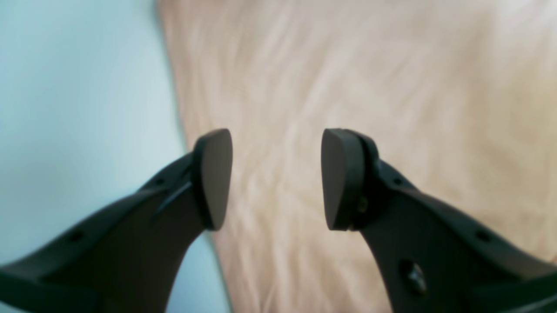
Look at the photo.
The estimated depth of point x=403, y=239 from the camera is 72 millimetres.
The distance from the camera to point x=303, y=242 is 200 millimetres.
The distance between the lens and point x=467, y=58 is 221 millimetres.
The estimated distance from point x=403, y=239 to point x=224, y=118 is 177 millimetres.
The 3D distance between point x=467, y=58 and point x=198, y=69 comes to 253 millimetres.
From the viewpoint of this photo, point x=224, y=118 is 213 millimetres away.
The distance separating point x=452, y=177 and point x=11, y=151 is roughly 403 millimetres.
